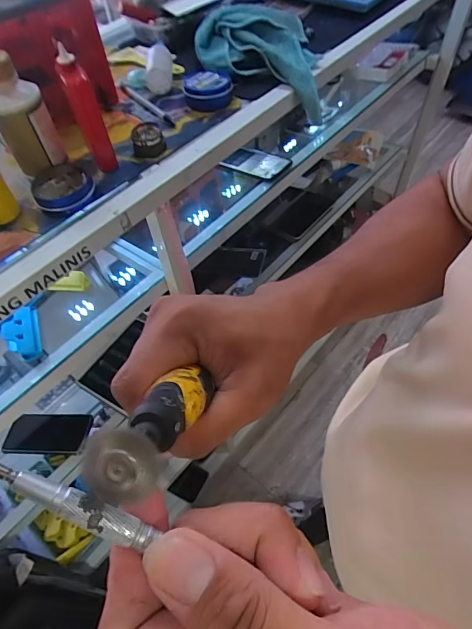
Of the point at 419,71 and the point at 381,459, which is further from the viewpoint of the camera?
the point at 419,71

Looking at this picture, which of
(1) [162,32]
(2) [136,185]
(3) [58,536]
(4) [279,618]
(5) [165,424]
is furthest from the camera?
(3) [58,536]

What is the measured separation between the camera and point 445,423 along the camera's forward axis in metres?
0.206

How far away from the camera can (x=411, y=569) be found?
0.222 meters

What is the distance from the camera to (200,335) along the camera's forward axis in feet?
0.675

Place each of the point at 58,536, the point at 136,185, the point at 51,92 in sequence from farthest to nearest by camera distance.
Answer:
the point at 58,536
the point at 51,92
the point at 136,185

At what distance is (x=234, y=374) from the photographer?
21.1 centimetres

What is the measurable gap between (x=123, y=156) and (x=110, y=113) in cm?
9.8

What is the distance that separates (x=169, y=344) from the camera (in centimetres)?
20.1

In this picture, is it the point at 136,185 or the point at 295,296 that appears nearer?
the point at 295,296

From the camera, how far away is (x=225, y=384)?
0.210m

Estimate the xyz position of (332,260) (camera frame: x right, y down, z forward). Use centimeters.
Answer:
(7.1, -3.9, 29.5)

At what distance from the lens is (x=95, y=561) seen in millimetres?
878

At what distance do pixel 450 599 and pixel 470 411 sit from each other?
90mm

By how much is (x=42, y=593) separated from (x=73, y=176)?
0.611 metres

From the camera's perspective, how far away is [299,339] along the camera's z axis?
244 millimetres

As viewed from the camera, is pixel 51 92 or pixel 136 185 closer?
pixel 136 185

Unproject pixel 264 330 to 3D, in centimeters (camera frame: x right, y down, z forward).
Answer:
(1.6, 0.9, 22.2)

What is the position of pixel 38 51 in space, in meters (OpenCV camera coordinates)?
(-0.226, -0.300, 0.459)

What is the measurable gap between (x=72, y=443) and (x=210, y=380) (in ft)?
2.992

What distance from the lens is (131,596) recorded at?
12.2cm

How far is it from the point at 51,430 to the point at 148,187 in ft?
2.448

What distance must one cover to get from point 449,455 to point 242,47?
55.2 centimetres
